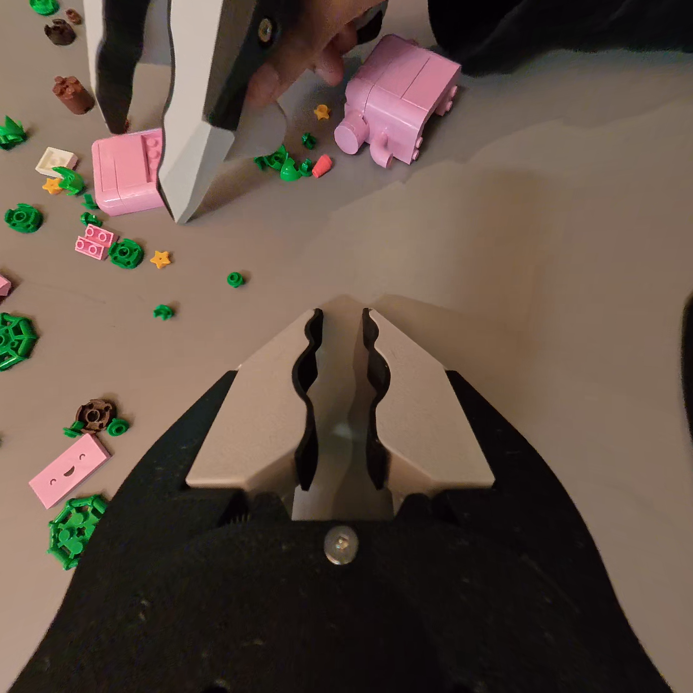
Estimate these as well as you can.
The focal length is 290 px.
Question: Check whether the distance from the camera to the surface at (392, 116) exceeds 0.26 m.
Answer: No.

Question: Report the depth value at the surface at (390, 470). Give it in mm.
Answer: It's 71 mm away.

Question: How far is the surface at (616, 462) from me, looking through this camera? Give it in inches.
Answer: The camera is 5 in from the surface at (616, 462).

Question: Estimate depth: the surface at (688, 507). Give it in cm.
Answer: It's about 13 cm away.

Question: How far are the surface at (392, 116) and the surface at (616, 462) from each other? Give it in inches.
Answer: That's roughly 8 in.

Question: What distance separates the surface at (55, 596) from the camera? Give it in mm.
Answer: Its depth is about 127 mm.

